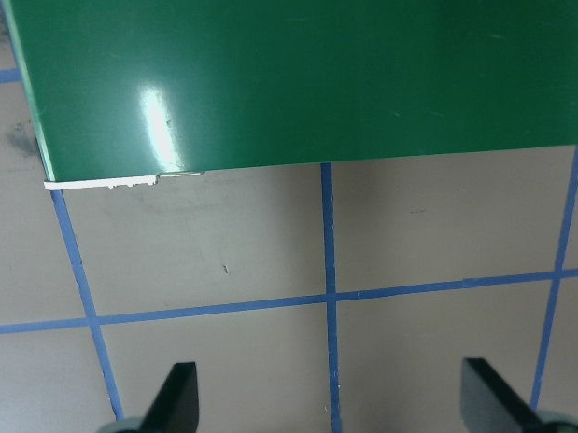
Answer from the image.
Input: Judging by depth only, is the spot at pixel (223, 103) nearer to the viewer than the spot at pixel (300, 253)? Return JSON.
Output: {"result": true}
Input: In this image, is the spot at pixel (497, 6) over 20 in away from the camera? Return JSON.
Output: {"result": false}
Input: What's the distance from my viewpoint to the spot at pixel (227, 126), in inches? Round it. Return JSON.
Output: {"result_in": 12}
